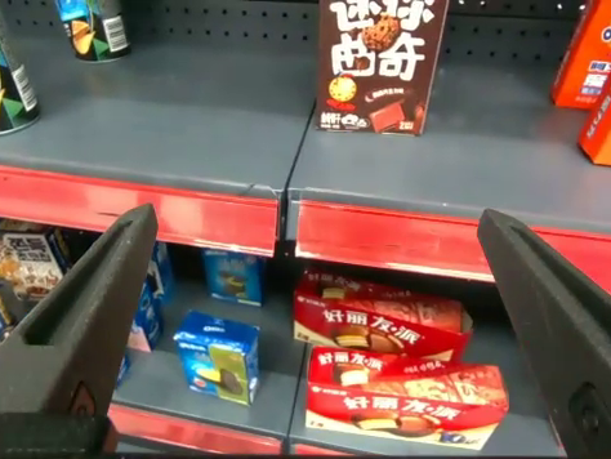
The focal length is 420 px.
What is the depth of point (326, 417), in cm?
52.8
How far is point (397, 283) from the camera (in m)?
0.633
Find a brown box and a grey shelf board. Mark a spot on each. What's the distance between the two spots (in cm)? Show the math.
Brown box: pixel (379, 34), depth ≈ 29.2 cm
Grey shelf board: pixel (494, 156), depth ≈ 31.2 cm
Difference across the image ≈ 12.1 cm
Depth difference = 31.2 - 29.2 = 2.0 cm
Total distance = √(difference across the image² + depth difference²) = √(12.1² + 2.0²) = 12.3 cm
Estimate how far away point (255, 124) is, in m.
0.350
